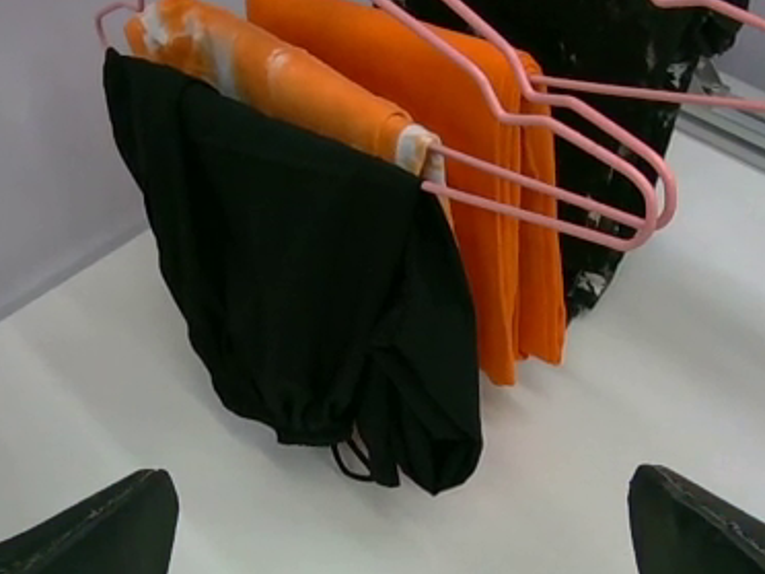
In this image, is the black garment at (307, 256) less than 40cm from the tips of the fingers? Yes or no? yes
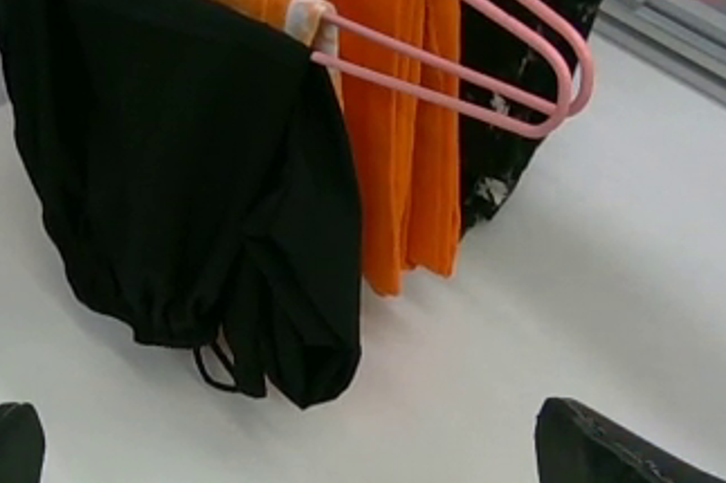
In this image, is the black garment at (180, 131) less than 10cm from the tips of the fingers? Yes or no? no
